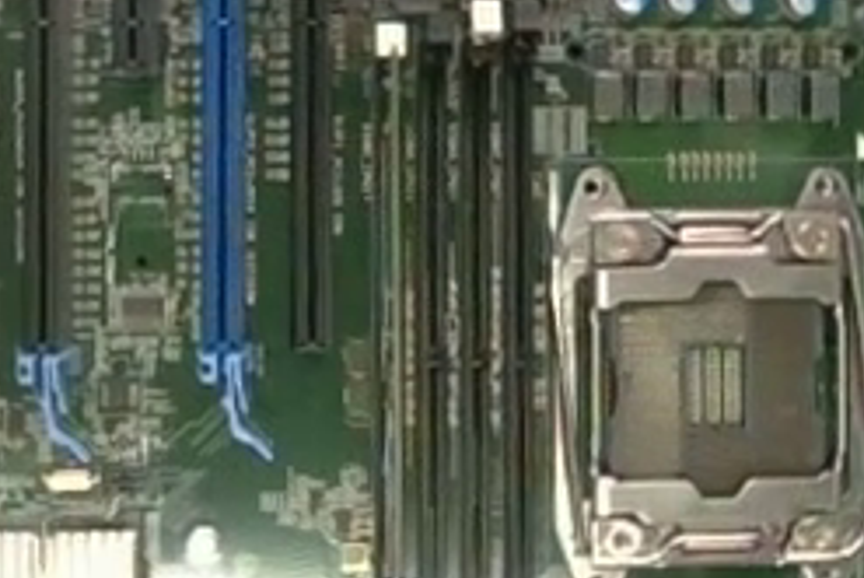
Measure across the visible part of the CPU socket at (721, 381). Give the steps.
True size ≈ 8.3 cm
Edge pixels: (719, 213), (725, 563)
Size in the image = √((725 - 719)² + (563 - 213)²) = 350 px
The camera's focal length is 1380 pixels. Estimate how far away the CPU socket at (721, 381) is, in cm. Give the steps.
Depth = focal length · true size / size in the image = 1380 · 8.3 / 350 = 32.7 cm
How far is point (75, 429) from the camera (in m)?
0.324
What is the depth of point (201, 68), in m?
0.318
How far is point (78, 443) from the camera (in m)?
0.314
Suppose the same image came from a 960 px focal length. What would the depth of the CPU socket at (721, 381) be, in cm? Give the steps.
Depth = focal length · true size / size in the image = 960 · 8.3 / 350 = 22.8 cm
